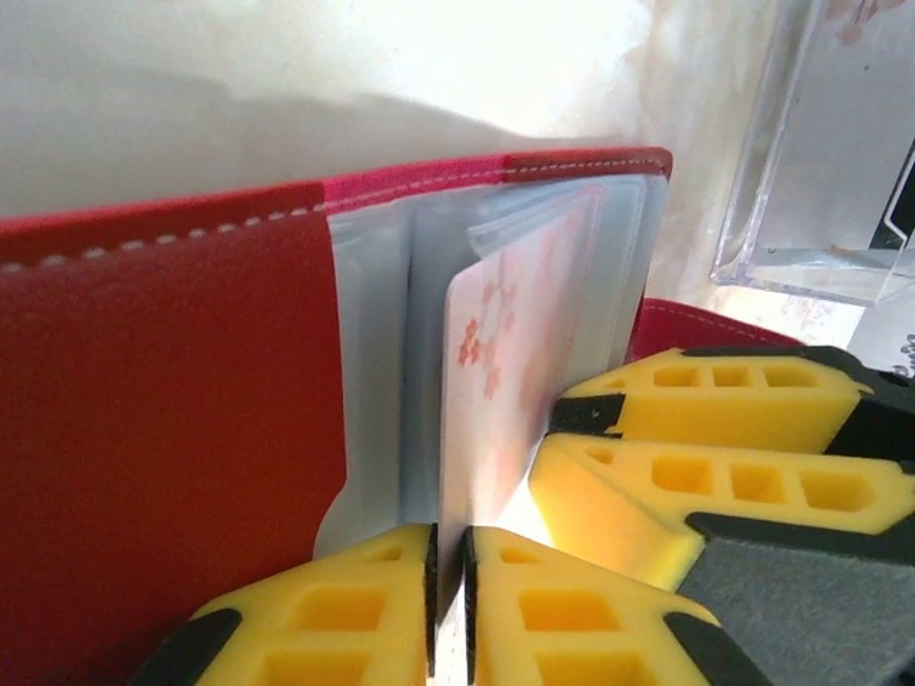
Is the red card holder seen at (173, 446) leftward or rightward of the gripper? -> left
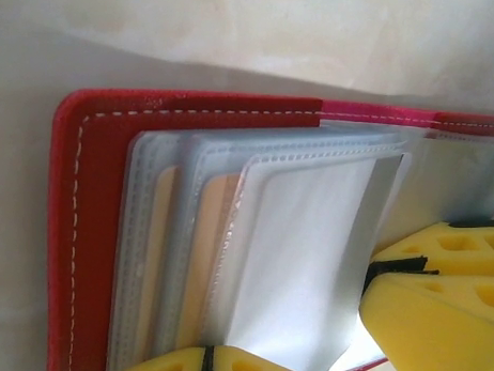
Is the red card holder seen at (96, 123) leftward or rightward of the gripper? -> left
